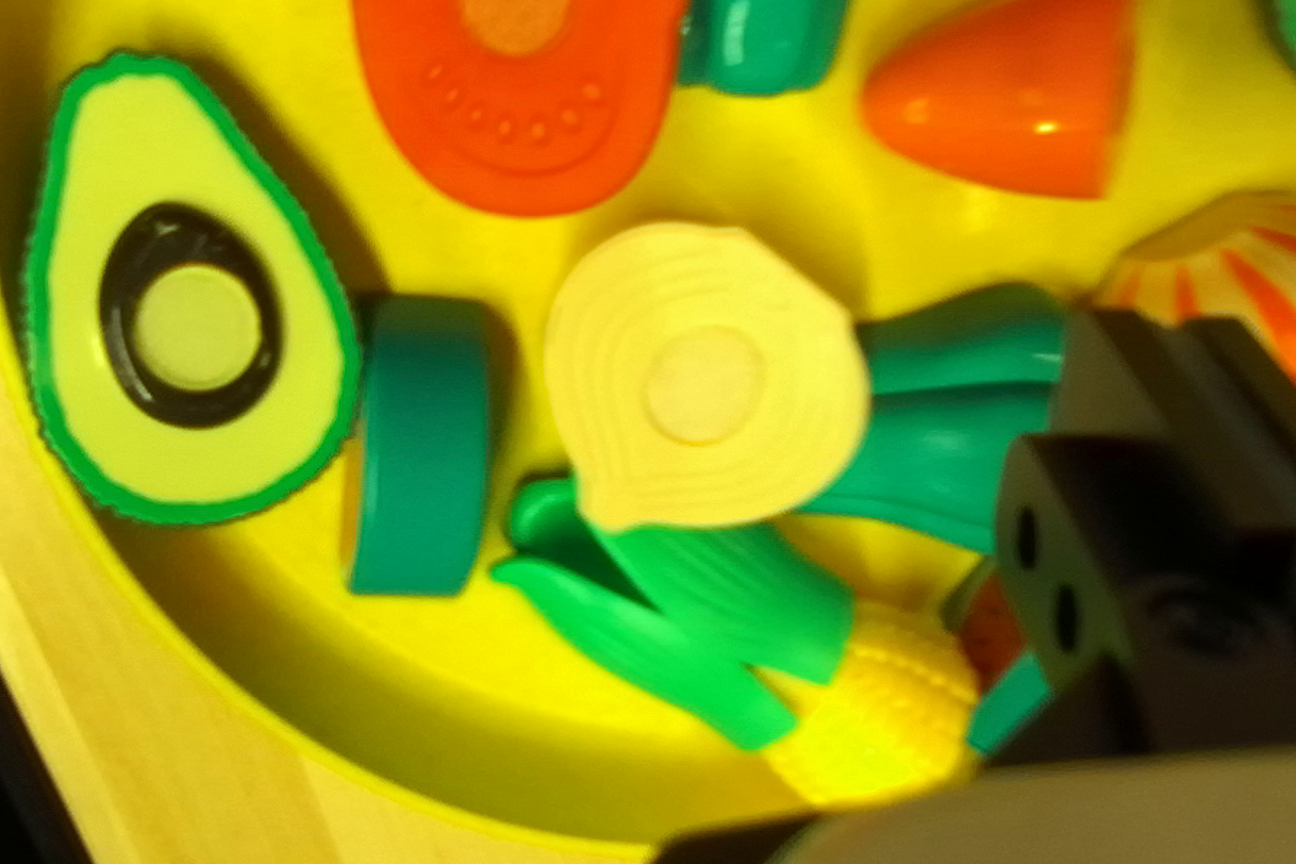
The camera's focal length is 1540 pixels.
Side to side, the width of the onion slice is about 5 cm.
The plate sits 27 cm from the camera.
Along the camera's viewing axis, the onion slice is 24 cm out.
